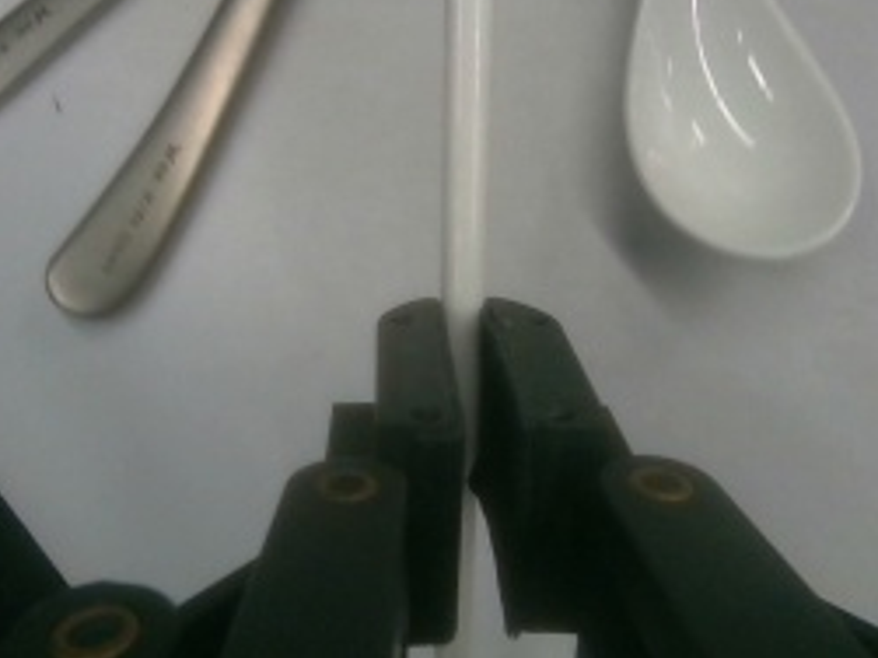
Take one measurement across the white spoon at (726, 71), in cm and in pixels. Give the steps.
True size ≈ 3.8 cm
Edges: (626, 122), (795, 37)
Size in the image = sqrt((795 - 626)^2 + (122 - 37)^2) = 189 px
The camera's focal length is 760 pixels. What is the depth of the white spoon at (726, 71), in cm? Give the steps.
Depth = focal length * true size / size in the image = 760 * 3.8 / 189 = 15.3 cm
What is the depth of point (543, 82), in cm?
16.0
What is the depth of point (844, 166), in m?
0.140
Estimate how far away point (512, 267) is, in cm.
15.8
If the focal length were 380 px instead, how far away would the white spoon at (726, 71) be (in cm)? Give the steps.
Depth = focal length * true size / size in the image = 380 * 3.8 / 189 = 7.6 cm
